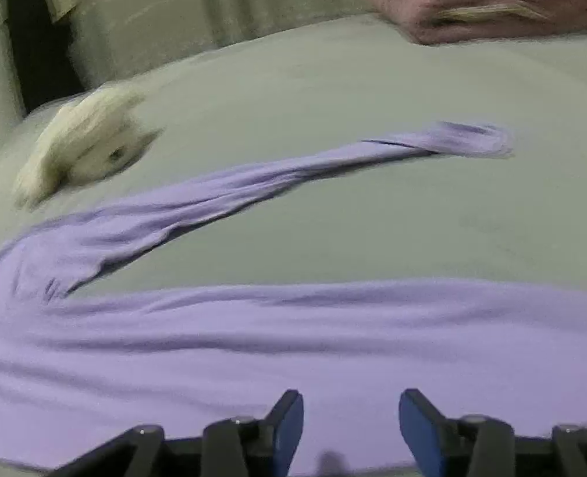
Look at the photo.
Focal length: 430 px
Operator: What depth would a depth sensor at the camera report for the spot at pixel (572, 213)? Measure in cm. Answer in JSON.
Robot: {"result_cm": 26.6}
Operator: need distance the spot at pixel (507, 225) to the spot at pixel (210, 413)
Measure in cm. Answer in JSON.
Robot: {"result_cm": 22.6}
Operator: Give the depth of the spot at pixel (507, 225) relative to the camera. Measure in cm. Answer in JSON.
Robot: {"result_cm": 27.3}
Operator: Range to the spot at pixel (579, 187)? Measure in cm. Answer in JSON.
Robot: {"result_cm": 28.9}
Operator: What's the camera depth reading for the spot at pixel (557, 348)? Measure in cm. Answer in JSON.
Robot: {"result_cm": 18.4}
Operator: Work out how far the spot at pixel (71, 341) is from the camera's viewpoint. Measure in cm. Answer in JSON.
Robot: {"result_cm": 29.0}
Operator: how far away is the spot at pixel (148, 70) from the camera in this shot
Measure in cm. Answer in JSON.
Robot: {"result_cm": 236.8}
